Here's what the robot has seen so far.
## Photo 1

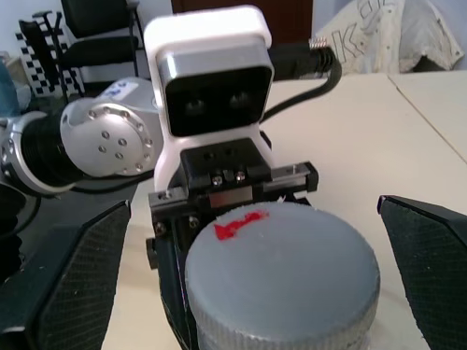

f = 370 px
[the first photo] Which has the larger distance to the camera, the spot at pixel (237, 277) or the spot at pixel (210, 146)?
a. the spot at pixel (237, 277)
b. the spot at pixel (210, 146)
b. the spot at pixel (210, 146)
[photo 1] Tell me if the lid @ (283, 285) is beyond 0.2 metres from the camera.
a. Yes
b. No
b. No
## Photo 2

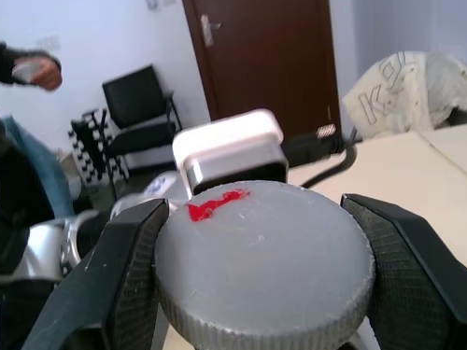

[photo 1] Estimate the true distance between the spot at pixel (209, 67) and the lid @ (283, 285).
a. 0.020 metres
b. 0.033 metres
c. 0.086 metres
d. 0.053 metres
c. 0.086 metres
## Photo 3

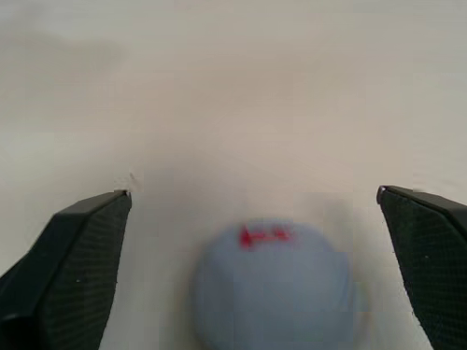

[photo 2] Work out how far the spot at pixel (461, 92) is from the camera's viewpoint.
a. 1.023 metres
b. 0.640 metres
a. 1.023 metres
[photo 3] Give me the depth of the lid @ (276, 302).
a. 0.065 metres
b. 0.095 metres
b. 0.095 metres
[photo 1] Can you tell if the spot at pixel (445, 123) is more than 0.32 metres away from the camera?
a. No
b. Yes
b. Yes
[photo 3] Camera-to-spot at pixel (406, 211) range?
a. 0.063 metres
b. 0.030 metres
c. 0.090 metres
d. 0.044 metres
c. 0.090 metres
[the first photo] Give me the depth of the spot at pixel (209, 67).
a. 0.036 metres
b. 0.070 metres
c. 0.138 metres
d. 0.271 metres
c. 0.138 metres
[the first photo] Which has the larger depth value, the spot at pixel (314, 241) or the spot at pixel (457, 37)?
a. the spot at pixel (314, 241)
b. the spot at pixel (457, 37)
b. the spot at pixel (457, 37)
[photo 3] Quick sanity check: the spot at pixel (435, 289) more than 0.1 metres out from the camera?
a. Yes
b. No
b. No
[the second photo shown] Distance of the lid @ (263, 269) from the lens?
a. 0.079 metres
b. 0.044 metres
a. 0.079 metres
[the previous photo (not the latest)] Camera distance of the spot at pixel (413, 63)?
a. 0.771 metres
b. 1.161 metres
b. 1.161 metres
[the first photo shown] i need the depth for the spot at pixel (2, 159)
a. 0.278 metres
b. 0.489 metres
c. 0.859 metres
a. 0.278 metres
